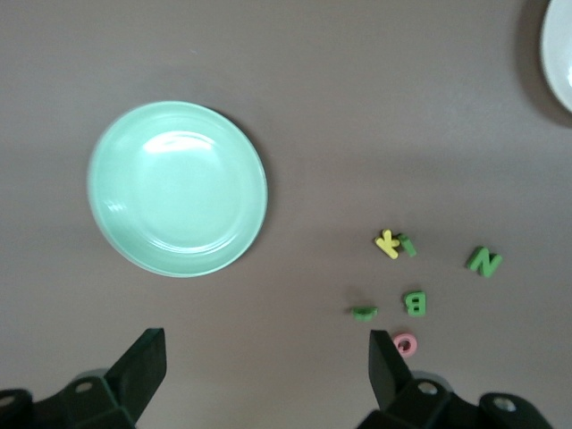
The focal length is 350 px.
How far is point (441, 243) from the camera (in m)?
0.425
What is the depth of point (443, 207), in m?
0.415
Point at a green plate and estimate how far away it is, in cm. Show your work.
Position in the image: (177, 191)
Opposite edges: (88, 189), (266, 189)
Size in the image = 266 − 88 = 178 px
True size ≈ 20.1 cm
Distance = focal length × true size ÷ size in the image = 350 × 20.1 ÷ 178 = 39.5 cm
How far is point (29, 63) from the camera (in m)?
0.380
